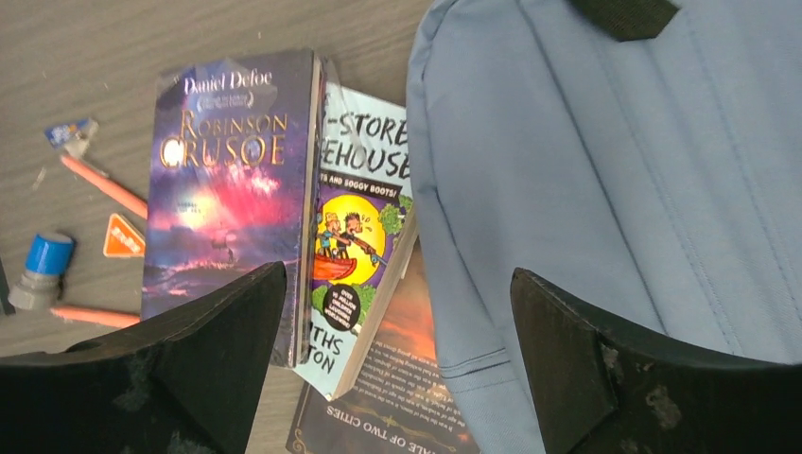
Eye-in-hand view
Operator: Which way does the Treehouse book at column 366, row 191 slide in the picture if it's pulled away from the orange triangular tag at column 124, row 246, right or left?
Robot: right
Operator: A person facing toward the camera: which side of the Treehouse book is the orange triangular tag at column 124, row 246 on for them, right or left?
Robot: right
